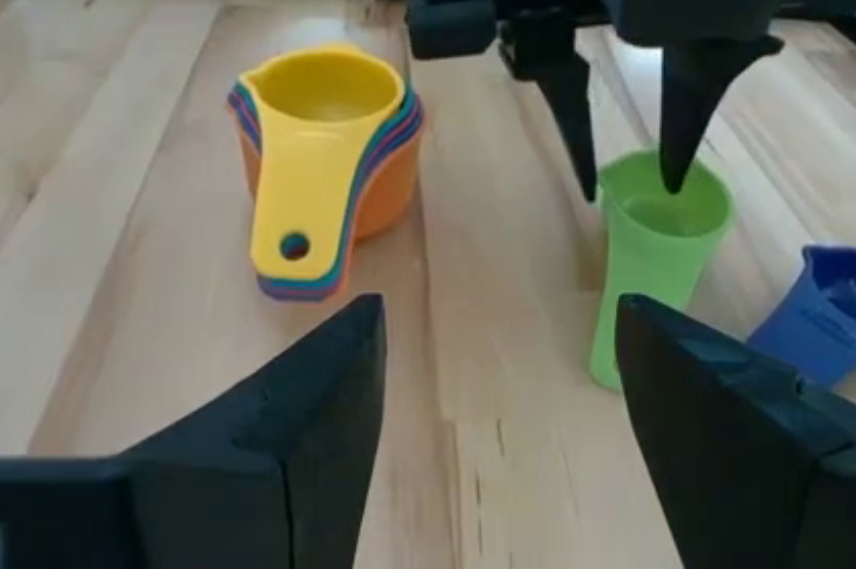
(1) How much more forward travel do the fingers need to be level with the dark blue cup seen at (854, 312) (cm)?
Solution: 16.6
(2) How much more forward travel do the fingers need to be level with the green cup seen at (678, 213) (cm)?
Solution: 20.1
(3) Which way must you shift to be aligned with the dark blue cup seen at (854, 312): left or right?
Solution: right
(4) The green cup seen at (678, 213) sideways from the fingers: how far (cm)? Use signs: + is right.
Solution: 10.0
